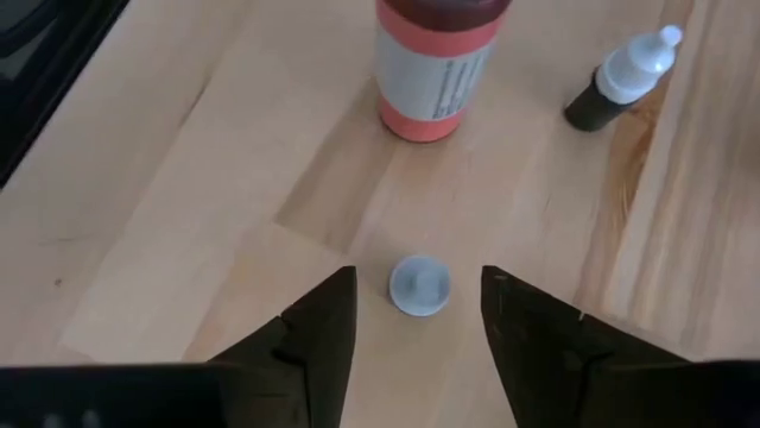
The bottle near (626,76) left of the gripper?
No.

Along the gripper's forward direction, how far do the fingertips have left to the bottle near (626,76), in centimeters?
About 3.5 cm.

